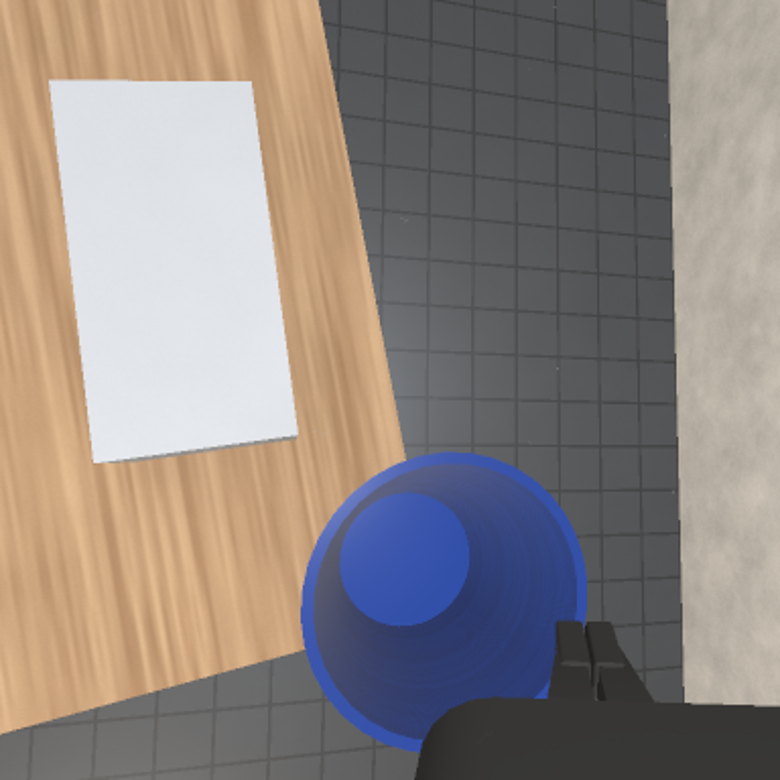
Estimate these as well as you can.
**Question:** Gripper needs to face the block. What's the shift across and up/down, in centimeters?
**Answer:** left 11.1 cm / up 8.3 cm

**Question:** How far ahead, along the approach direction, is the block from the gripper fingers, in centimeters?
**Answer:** 4.4 cm

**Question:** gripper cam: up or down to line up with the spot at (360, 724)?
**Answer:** down

